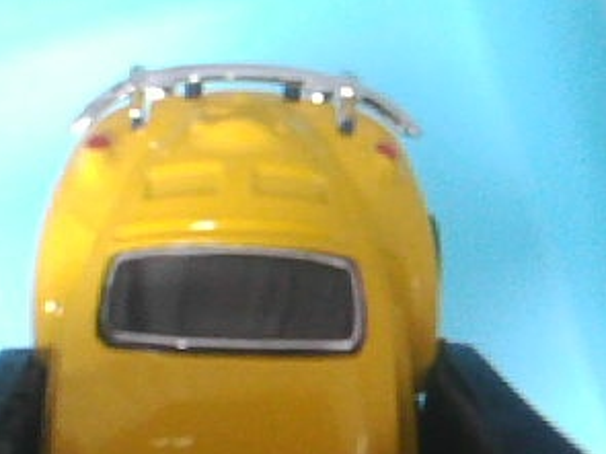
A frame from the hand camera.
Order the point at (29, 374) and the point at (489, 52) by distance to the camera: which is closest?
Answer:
point at (29, 374)
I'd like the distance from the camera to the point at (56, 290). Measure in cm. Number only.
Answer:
10.5
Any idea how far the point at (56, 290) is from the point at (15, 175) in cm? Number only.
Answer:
17.2
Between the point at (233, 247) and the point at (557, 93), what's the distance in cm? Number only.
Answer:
15.5
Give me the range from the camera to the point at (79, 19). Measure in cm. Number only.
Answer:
25.6
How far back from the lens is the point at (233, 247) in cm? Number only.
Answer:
10.2
